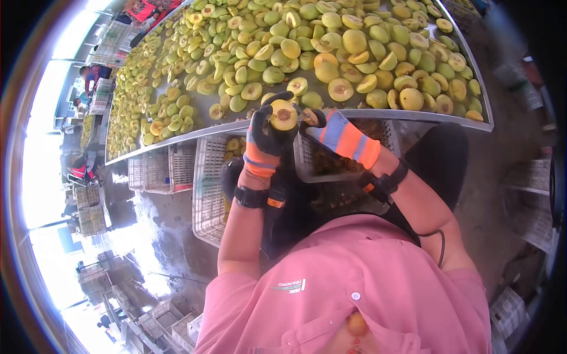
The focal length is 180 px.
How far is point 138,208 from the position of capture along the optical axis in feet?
5.090

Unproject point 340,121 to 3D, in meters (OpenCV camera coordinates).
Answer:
(0.087, -0.109, 0.277)

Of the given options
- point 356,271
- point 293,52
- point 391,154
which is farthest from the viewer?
point 293,52

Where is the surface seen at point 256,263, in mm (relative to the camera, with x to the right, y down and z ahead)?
(-71, 171, 379)

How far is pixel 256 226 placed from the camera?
359 mm

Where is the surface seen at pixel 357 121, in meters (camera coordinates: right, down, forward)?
(0.296, -0.280, 0.701)

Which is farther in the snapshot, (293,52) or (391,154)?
(293,52)

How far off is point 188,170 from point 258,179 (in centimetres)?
82.8

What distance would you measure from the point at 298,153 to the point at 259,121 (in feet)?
1.080

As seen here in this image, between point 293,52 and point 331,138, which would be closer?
point 331,138

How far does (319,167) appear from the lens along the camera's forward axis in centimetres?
78.2

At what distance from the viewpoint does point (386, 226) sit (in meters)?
0.348

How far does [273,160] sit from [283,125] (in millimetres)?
68

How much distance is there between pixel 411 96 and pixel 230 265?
0.543 meters

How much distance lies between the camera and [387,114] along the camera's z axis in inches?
13.32

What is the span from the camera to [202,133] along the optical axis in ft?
1.637

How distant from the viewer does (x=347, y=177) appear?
1.882 feet

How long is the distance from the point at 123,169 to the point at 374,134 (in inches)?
105.47

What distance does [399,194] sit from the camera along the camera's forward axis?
0.882 ft

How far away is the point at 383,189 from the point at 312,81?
340 mm

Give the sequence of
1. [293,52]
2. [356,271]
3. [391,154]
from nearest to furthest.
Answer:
[356,271] → [391,154] → [293,52]

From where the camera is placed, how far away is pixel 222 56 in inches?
17.38
